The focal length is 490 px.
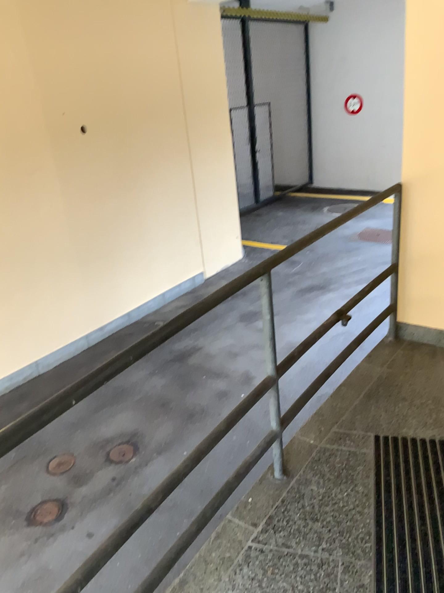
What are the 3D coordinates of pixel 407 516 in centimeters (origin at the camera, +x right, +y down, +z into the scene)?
(67, 82, 178)

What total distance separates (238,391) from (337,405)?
1844mm

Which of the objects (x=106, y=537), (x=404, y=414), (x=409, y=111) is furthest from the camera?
(x=409, y=111)

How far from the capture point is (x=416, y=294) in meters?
2.87

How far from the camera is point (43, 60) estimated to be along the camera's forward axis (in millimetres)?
4402

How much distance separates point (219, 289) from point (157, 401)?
2860 mm

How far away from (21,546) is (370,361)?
2.32 m

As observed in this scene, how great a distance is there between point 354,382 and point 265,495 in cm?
91

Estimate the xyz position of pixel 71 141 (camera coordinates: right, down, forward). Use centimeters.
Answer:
(-144, -143, 475)

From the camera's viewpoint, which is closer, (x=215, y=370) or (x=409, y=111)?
(x=409, y=111)

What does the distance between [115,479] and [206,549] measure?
187 cm

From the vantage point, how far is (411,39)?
2.50 meters

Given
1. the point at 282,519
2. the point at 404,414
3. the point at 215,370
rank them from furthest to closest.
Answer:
the point at 215,370
the point at 404,414
the point at 282,519

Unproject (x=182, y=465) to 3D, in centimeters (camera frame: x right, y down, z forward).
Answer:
(-11, 52, 147)

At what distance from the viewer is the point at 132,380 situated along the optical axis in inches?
174

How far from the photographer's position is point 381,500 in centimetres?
185

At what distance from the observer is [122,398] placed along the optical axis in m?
4.17

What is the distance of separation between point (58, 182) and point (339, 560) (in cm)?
412

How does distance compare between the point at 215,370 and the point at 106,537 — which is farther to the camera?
the point at 215,370

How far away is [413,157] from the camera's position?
8.60ft

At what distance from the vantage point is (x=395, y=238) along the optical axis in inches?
113

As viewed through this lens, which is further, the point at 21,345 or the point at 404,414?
the point at 21,345

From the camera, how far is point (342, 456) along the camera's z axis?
208 centimetres
